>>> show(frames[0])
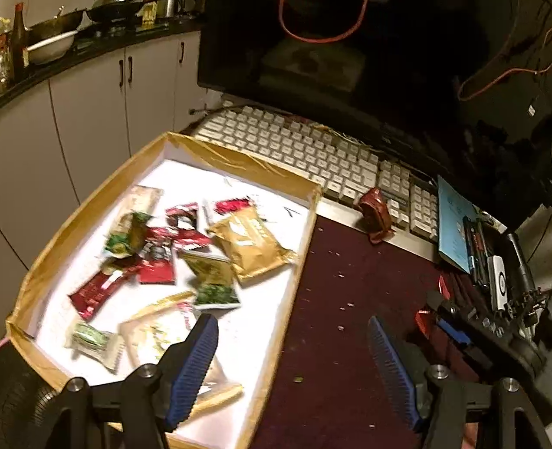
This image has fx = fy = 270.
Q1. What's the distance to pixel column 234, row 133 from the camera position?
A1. 0.393 meters

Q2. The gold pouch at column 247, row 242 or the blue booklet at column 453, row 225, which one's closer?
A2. the gold pouch

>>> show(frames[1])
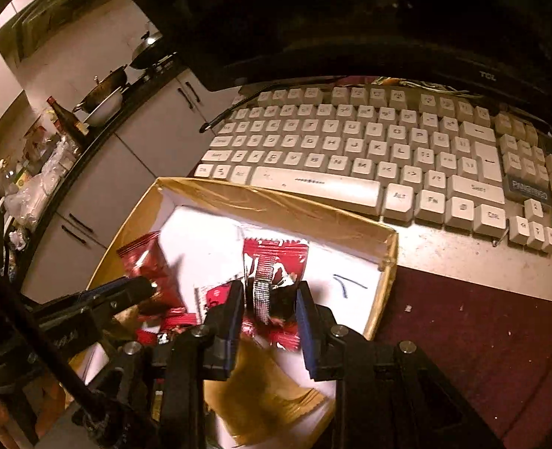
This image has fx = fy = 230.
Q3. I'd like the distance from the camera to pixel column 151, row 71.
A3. 0.829 meters

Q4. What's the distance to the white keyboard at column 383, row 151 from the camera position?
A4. 0.153 meters

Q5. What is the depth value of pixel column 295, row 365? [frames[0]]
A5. 0.217 meters

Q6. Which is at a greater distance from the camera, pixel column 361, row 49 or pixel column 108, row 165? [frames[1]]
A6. pixel column 108, row 165

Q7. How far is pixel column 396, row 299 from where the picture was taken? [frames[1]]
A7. 0.127 meters

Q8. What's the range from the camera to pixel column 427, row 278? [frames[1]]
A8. 0.124 meters

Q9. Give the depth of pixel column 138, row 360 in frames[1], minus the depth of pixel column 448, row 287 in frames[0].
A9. -0.262 meters

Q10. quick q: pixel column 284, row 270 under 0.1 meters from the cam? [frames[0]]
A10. no

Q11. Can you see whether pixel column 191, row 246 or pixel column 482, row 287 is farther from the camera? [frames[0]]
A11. pixel column 482, row 287

